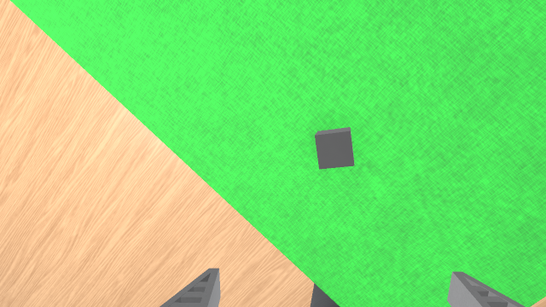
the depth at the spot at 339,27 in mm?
approx. 401 mm

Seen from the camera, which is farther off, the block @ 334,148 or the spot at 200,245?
the spot at 200,245

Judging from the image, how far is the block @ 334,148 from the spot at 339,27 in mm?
approx. 150 mm

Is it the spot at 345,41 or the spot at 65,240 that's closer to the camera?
the spot at 345,41

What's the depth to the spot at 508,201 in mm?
approx. 396 mm

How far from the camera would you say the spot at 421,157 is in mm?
approx. 408 mm

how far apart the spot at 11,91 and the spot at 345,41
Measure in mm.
approx. 1637 mm

